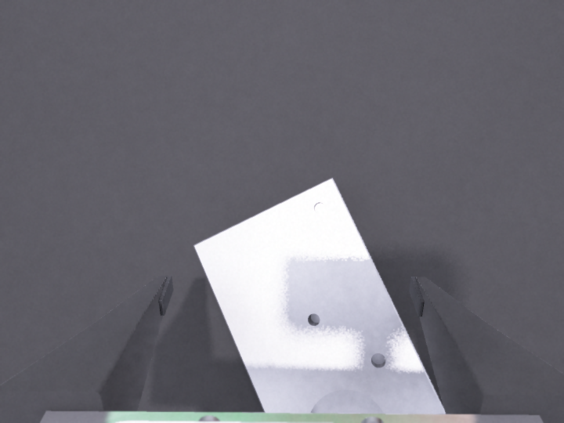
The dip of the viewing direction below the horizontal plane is 78°.
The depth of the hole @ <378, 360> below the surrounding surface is 0.6 cm.
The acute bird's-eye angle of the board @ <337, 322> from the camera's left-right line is 65°.
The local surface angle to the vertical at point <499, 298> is 90°.
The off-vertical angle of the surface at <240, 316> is 90°.
